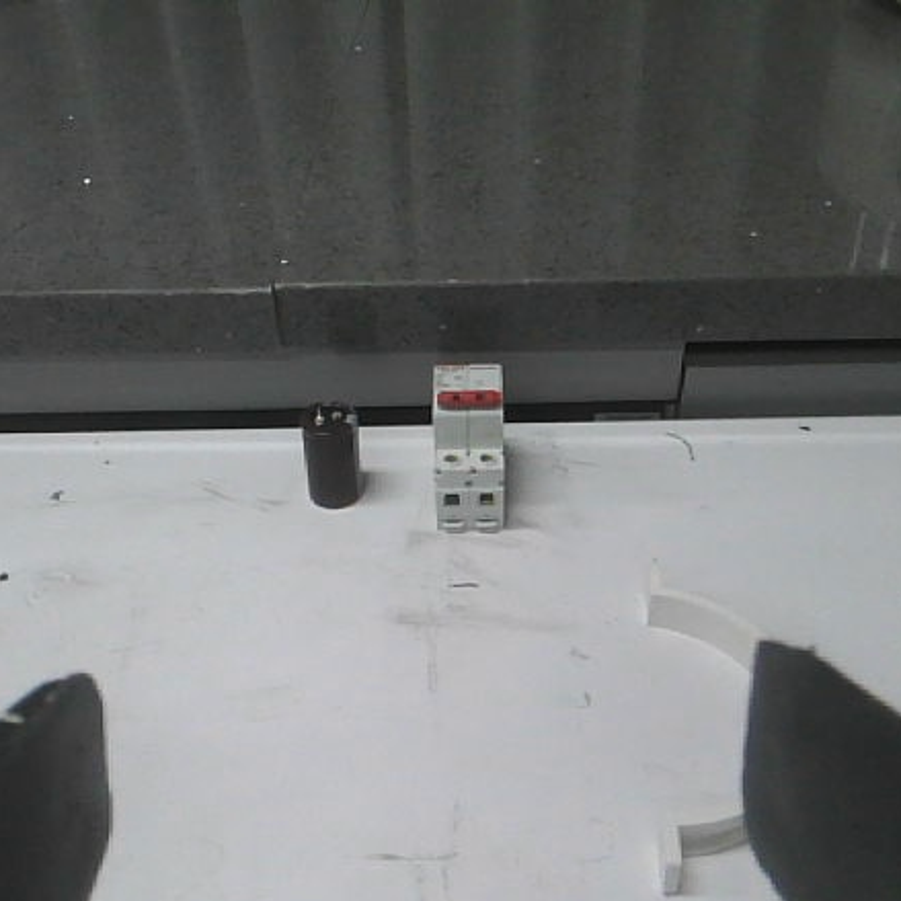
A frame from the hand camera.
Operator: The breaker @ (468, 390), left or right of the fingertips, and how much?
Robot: 21 millimetres right.
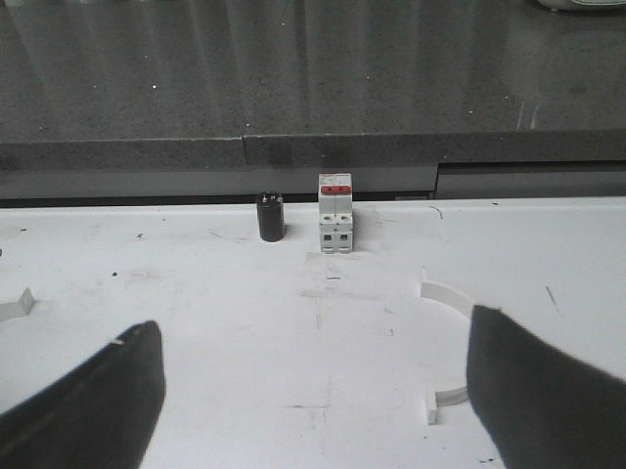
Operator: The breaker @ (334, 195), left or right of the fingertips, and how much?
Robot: 19 millimetres right.
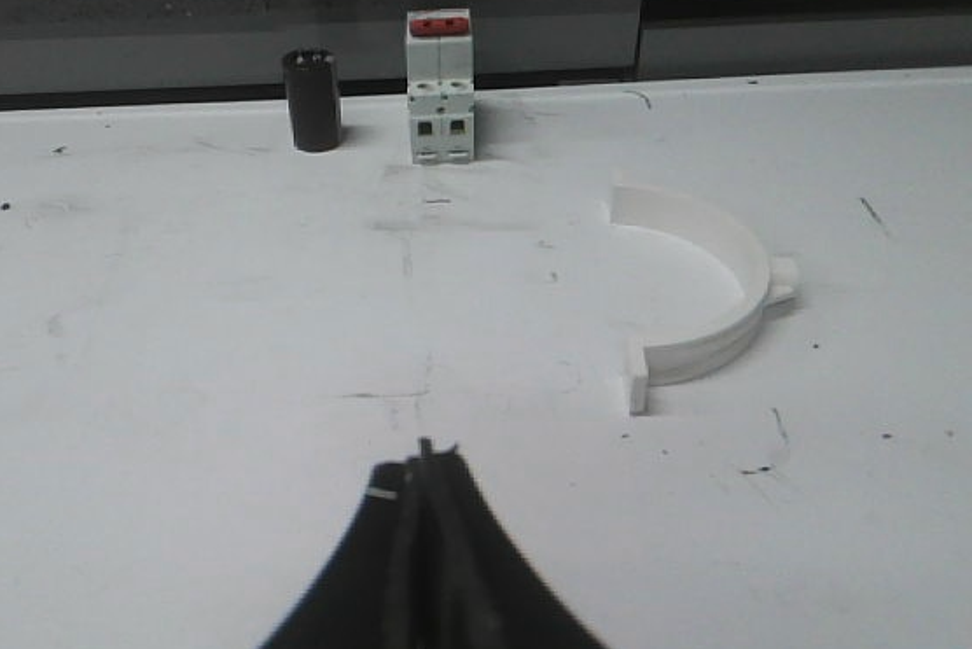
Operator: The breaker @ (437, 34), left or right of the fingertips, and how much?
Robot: 10 millimetres right.
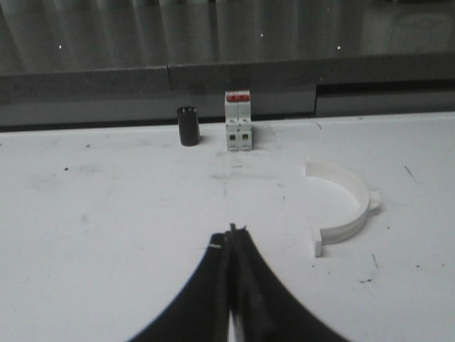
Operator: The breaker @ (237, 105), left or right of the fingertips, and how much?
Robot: 11 millimetres right.
